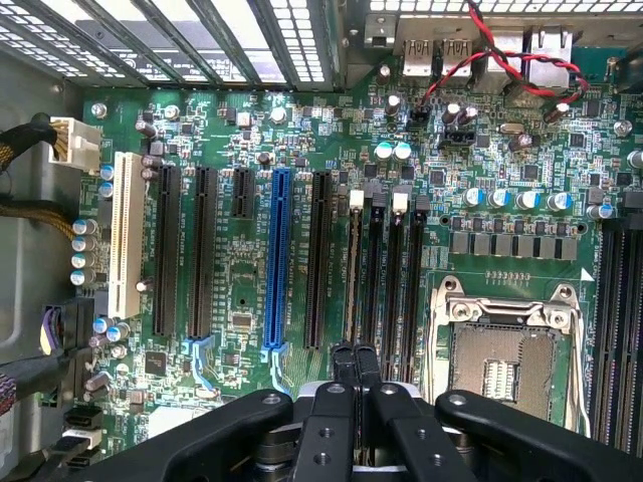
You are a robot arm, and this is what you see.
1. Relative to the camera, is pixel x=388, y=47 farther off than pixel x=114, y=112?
no
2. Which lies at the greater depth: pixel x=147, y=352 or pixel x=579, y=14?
pixel x=147, y=352
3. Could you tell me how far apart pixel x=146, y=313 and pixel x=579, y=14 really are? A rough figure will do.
approx. 247 millimetres
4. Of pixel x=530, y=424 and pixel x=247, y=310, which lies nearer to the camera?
pixel x=530, y=424
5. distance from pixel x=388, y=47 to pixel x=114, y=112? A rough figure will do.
approx. 150 millimetres
